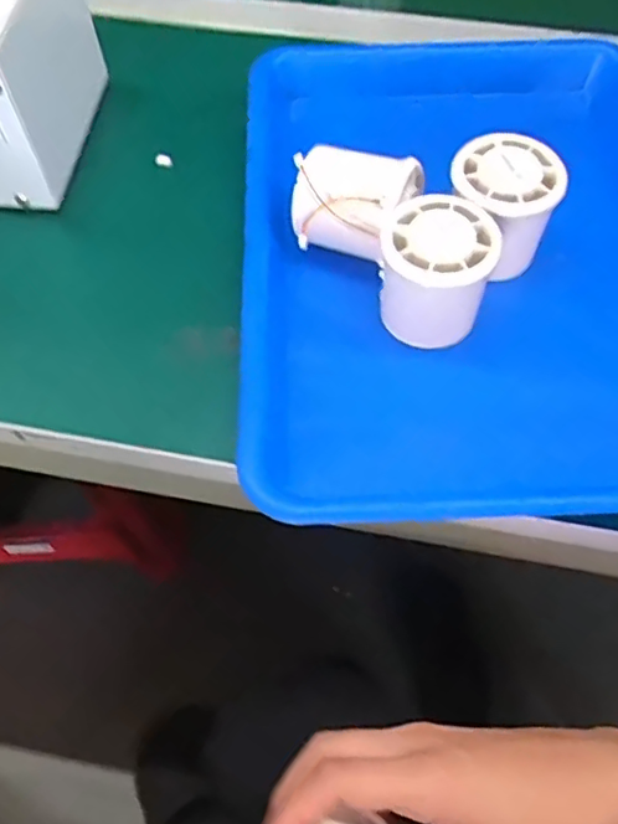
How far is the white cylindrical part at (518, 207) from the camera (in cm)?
38.3
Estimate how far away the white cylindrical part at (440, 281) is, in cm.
36.0
